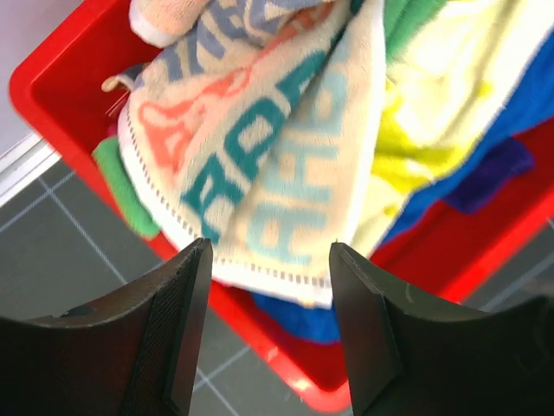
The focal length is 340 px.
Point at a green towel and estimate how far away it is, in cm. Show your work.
Pixel: (106, 156)
Opposite edges: (102, 141), (146, 237)
Size in the image = sqrt((146 - 102)^2 + (237 - 141)^2) = 106 px
True size ≈ 6.4 cm
Depth = focal length * true size / size in the image = 340 * 6.4 / 106 = 20.5 cm
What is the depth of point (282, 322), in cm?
23.7
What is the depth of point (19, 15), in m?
0.20
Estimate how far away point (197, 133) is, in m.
0.19
